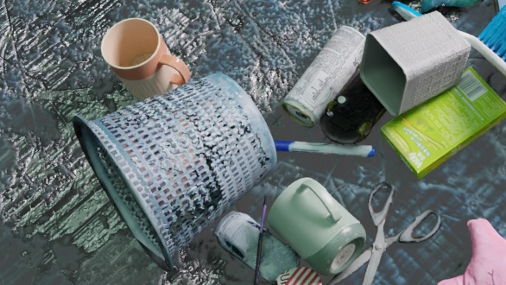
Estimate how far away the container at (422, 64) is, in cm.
104.4
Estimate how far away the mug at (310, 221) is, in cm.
98.8
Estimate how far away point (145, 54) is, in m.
1.087
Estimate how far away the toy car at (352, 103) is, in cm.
109.2
